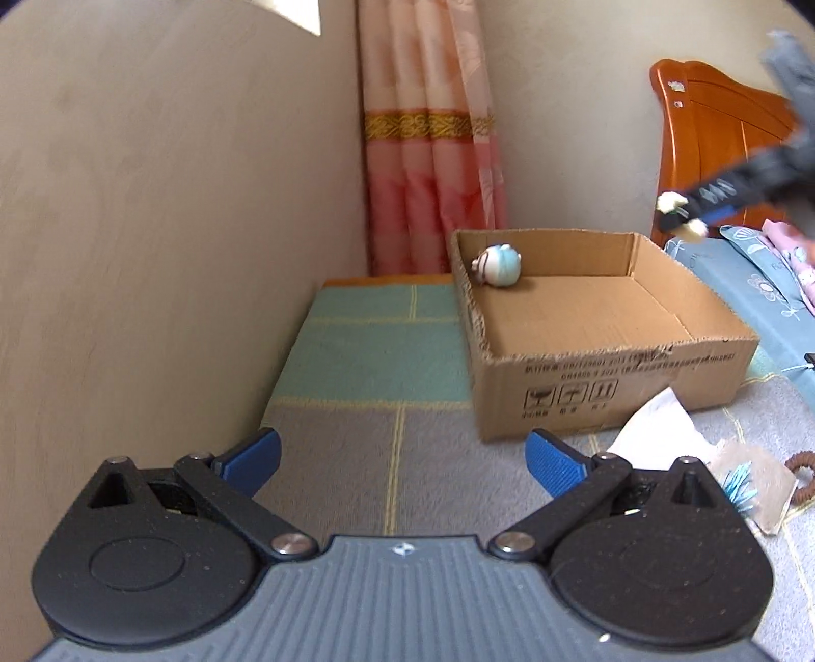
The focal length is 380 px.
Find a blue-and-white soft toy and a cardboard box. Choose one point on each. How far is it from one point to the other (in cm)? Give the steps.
Blue-and-white soft toy: at (496, 267), depth ≈ 39.8 cm
Cardboard box: at (604, 323), depth ≈ 35.2 cm
Gap across the image ≈ 12.2 cm
Depth gap = 39.8 - 35.2 = 4.6 cm
Distance = sqrt(gap across the image^2 + depth gap^2) = sqrt(12.2^2 + 4.6^2) = 13.0 cm
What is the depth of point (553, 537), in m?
0.060
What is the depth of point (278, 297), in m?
0.364
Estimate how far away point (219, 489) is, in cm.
7.6
